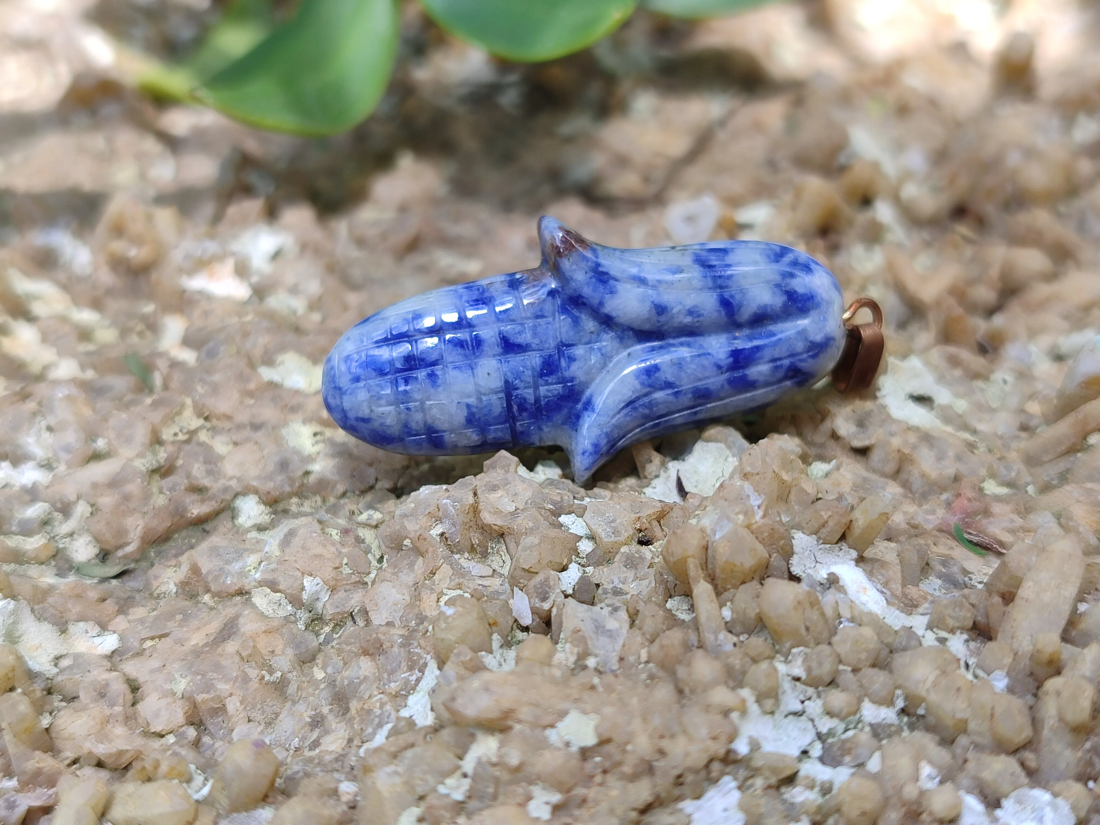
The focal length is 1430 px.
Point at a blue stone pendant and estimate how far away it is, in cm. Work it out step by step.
Pixel: (595, 350)
Opposite edges: (322, 390), (877, 315)
Apparent span = √((877 − 322)² + (390 − 315)²) = 560 px
Physical span ≈ 3.7 cm
Depth = focal length × physical span ÷ apparent span = 1430 × 3.7 ÷ 560 = 9.4 cm
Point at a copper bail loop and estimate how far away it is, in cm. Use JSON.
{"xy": [859, 349], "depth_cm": 9.8}
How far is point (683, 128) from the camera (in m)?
0.127
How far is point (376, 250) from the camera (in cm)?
11.8
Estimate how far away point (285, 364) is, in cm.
10.4
